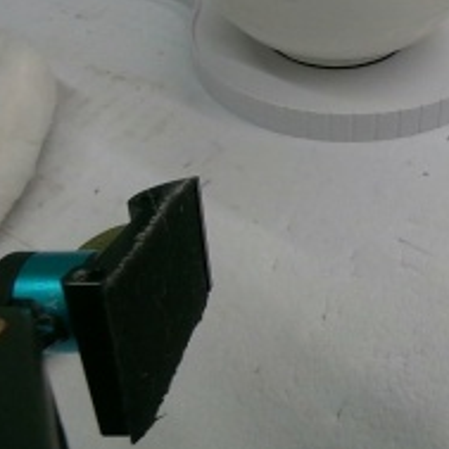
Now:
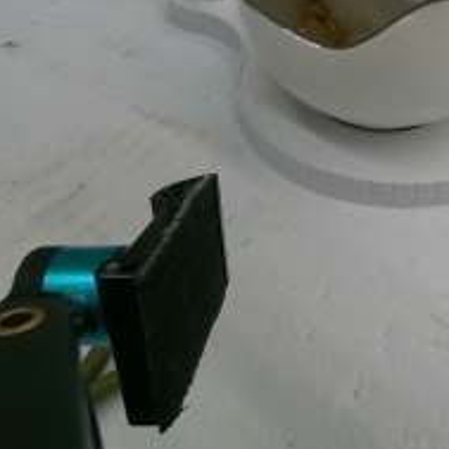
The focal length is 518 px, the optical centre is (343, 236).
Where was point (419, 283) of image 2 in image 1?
[385, 210]
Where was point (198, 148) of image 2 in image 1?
[154, 99]
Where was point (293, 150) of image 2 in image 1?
[250, 91]
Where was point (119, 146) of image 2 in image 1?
[73, 102]
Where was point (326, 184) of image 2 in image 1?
[286, 122]
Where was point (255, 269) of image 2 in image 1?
[216, 207]
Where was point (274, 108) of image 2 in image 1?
[230, 53]
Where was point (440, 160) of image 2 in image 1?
[401, 91]
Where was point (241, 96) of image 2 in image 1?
[195, 44]
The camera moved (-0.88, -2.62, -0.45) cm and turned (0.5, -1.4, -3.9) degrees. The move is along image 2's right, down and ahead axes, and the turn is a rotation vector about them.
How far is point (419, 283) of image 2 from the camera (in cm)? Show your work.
Match in image 1: (385, 210)
Lens distortion: small
Corrected for the turn = (385, 210) rotated by (-0.5, 1.4, 3.9) degrees = (399, 218)
Shift in y = 218 − 283 = -65 px
Pixels from centre = 218 − 236 = -18 px
Depth = (focal length × move down − pixels from centre × move ahead) / shift = (518 × (-2.62) − (-18) × (-0.45)) / (-65) = (-1357.16 − 8.1) / (-65) = -1365.26 / (-65) = 21.0 cm
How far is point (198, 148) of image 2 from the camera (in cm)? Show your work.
Match in image 1: (154, 99)
Lens distortion: small
Corrected for the turn = (154, 99) rotated by (-0.5, 1.4, 3.9) degrees = (178, 93)
Shift in y = 93 − 148 = -55 px
Pixels from centre = 93 − 236 = -143 px
Depth = (focal length × move down − pixels from centre × move ahead) / shift = (518 × (-2.62) − (-143) × (-0.45)) / (-55) = (-1357.16 − 64.35) / (-55) = -1421.51 / (-55) = 25.8 cm
